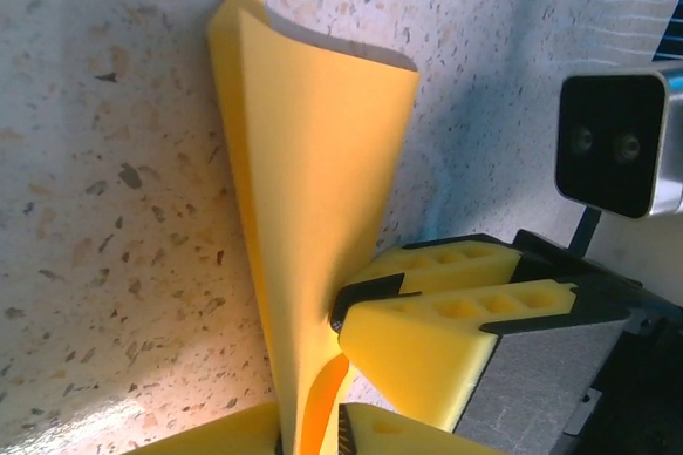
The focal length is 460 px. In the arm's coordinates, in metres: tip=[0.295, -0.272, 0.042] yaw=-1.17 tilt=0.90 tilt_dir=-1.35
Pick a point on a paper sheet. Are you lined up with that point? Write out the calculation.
Paper sheet: pixel (314, 117)
Where the gripper would land if lowered vertically: (212, 347)
Offset right in the picture ≈ 0.032 m
Offset up in the picture ≈ 0.048 m
Picture right, in the arm's axes = (cos(yaw), sin(yaw)) = (cos(-1.17), sin(-1.17)) = (0.390, -0.921)
Picture up, in the arm's axes = (-sin(yaw), cos(yaw)) = (0.921, 0.390)
Move = offset right × picture right + offset up × picture up = 0.032 × (0.390, -0.921) + 0.048 × (0.921, 0.390) = (0.057, -0.011) m
New position = tip + move = (0.295, -0.272) + (0.057, -0.011) = (0.352, -0.283) m
Length of the move = √(0.057² + (-0.011)²) = 0.058 m
Lined up (within 0.02 m)? 0.058 ≥ 0.02, so no
